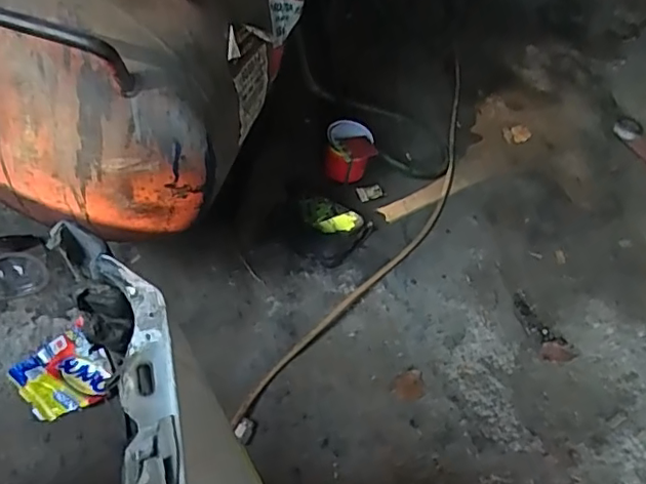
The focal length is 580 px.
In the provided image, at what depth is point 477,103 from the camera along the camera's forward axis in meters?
1.101

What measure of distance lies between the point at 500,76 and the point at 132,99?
914 millimetres

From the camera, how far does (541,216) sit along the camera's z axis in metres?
0.941

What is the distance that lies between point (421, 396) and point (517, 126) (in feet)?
1.938

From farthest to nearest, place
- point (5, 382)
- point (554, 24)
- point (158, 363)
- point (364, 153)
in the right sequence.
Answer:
1. point (554, 24)
2. point (364, 153)
3. point (5, 382)
4. point (158, 363)

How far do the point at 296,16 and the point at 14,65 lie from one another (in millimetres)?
326

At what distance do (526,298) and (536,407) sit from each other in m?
0.170

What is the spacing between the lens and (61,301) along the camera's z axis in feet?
2.369

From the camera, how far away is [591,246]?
921 mm

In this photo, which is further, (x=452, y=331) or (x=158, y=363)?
(x=452, y=331)

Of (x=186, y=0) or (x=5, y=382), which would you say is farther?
(x=5, y=382)

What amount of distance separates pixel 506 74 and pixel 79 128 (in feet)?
3.133

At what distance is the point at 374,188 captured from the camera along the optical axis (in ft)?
2.948

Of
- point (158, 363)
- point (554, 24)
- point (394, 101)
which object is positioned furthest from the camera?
point (554, 24)

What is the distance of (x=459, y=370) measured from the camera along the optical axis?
74.4cm

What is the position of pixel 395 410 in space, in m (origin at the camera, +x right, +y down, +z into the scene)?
(0.089, 0.207, 0.710)

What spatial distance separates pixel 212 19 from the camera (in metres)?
0.510

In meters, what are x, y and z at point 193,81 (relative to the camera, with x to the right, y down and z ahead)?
(-0.104, -0.129, 0.462)

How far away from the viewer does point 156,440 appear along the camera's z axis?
16.4 centimetres

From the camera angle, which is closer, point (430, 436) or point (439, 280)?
point (430, 436)

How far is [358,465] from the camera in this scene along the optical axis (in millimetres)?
667

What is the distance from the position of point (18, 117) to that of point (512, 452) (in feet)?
2.042

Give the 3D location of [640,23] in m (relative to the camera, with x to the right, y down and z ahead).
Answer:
(0.766, -0.528, 1.387)
